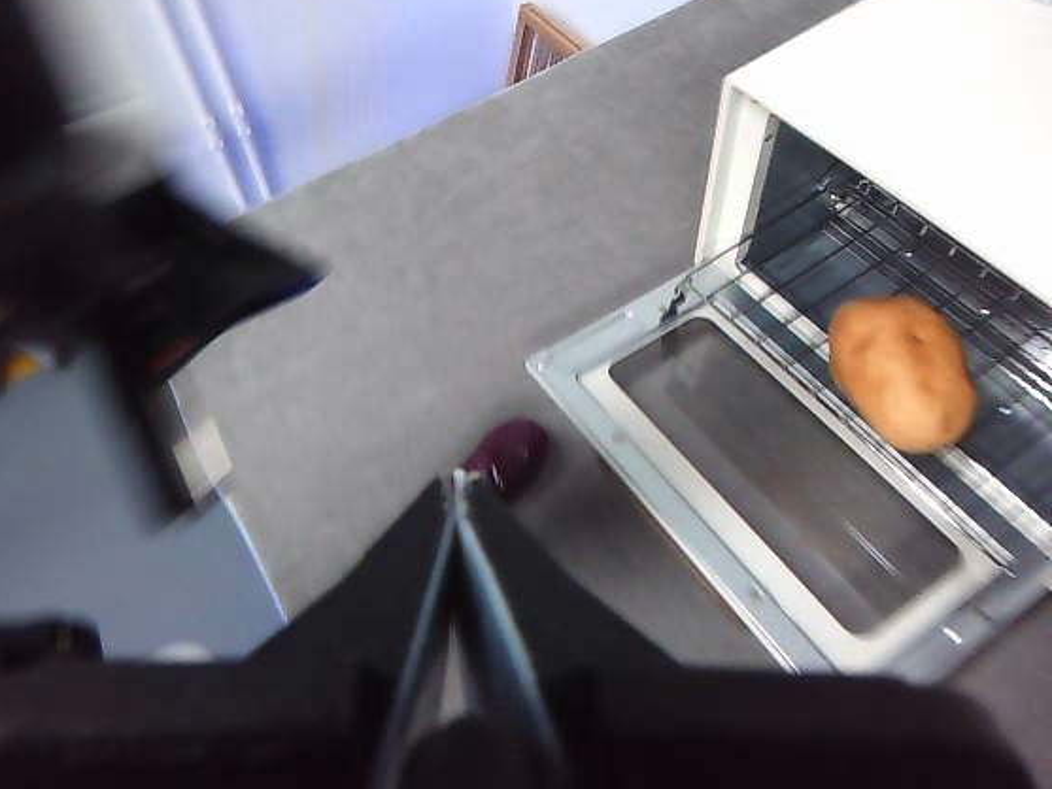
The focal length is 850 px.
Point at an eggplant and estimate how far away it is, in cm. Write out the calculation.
Location: (505, 452)
Edge pixels: (487, 435), (538, 477)
Size in pixels = sqrt((538 - 487)^2 + (477 - 435)^2) = 66 px
Physical size: about 4.4 cm
Distance from the camera = focal length * physical size / size in pixels = 850 * 4.4 / 66 = 56.7 cm
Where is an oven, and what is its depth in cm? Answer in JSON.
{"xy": [901, 93], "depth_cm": 45.8}
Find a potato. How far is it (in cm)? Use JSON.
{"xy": [905, 374], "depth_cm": 44.3}
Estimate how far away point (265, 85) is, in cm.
141.7
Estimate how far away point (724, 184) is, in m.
0.548
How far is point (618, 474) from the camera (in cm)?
57.1
